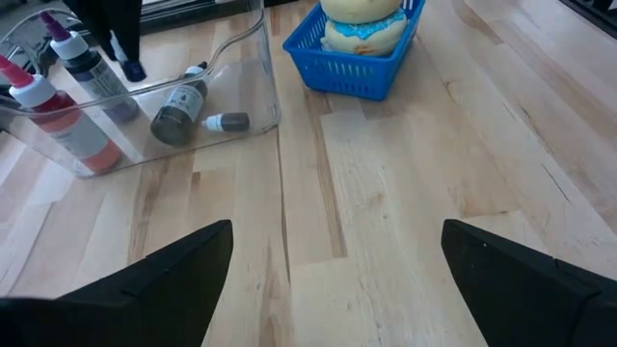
### Alignment to the small bottle at <178, 112>, two components please: lateral and vertical. I need it in cm.
Left: 12.9 centimetres / up: 1.4 centimetres

### I need the distance from the fingertips to the small blue basket at <354, 75>. I need it in cm.
Approx. 22.6 centimetres

### The frosted donut at <369, 39> on the left side of the tool? Reply YES or NO.
NO

### Along the gripper's pointing direction, how far is the fingertip plane from the small bottle at <178, 112> in cm?
Approx. 18.4 centimetres

### To point my fingers straight at the frosted donut at <369, 39>, up or down in my image?
Up

